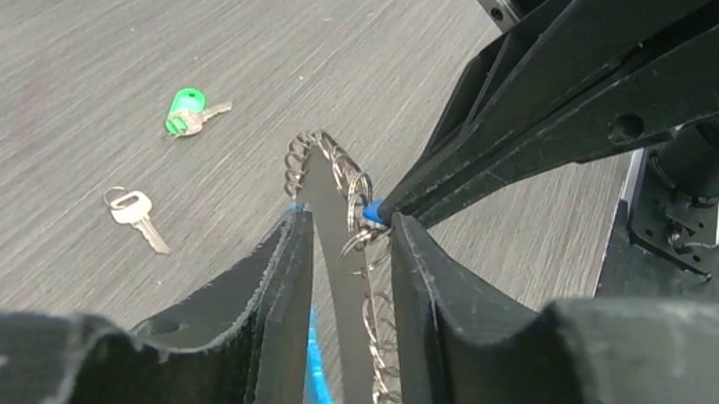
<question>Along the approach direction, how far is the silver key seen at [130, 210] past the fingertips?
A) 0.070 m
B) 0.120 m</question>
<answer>B</answer>
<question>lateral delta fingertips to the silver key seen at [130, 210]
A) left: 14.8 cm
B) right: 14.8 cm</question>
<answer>A</answer>
